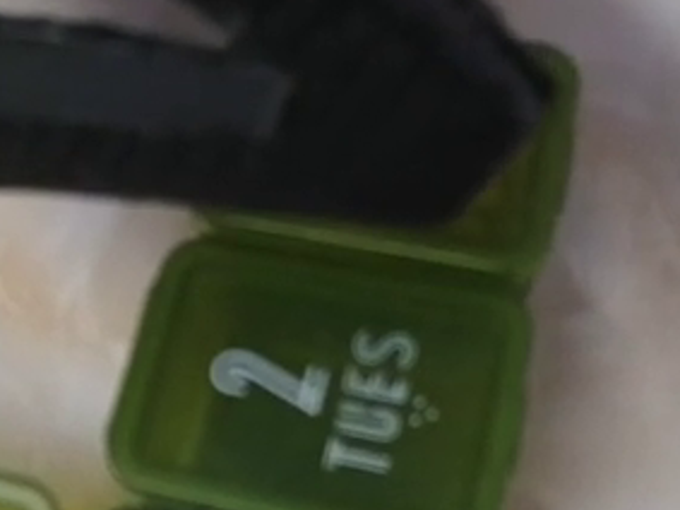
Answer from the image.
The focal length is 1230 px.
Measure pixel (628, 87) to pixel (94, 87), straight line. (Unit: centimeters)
9.5 cm
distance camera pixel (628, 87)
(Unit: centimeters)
15.9 cm
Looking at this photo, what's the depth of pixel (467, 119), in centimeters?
8.0 cm
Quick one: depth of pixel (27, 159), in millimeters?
84 mm
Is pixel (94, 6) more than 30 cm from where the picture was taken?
No
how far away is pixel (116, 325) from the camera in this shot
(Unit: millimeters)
153 mm
